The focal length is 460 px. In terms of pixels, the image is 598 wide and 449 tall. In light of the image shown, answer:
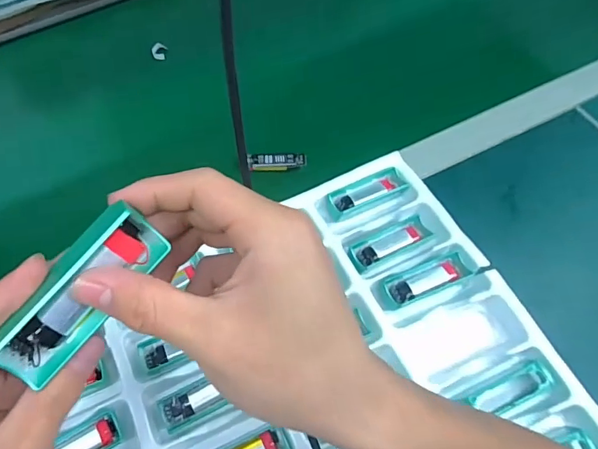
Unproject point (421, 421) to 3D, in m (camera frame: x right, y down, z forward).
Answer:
(0.047, 0.080, 0.207)

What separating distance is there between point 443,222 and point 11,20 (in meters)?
0.617

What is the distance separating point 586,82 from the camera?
1.985 ft

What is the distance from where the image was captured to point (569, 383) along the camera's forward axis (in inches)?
16.99

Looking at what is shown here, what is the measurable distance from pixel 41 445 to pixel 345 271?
0.313m

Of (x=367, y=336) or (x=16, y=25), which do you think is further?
(x=16, y=25)

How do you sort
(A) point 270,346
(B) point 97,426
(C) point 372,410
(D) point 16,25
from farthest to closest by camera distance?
(D) point 16,25 > (B) point 97,426 > (C) point 372,410 > (A) point 270,346

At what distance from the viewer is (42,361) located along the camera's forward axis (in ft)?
0.566

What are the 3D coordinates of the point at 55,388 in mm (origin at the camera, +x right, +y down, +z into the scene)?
(-99, 66, 173)

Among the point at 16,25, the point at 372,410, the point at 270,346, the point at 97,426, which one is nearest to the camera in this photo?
the point at 270,346

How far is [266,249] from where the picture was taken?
0.168 metres

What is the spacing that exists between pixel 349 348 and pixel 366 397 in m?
0.020

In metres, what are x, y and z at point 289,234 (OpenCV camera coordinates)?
(-0.005, 0.003, 0.170)

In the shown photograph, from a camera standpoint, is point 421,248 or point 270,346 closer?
point 270,346

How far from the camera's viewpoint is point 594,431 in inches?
16.60

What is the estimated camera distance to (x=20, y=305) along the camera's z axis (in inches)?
6.48

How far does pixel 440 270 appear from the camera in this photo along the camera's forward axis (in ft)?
1.506

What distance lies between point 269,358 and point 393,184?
355mm

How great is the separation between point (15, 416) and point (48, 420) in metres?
0.013

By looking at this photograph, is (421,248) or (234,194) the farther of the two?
(421,248)

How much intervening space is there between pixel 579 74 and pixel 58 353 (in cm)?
66.0

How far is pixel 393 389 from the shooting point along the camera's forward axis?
7.97 inches

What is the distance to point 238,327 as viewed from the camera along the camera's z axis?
0.165m
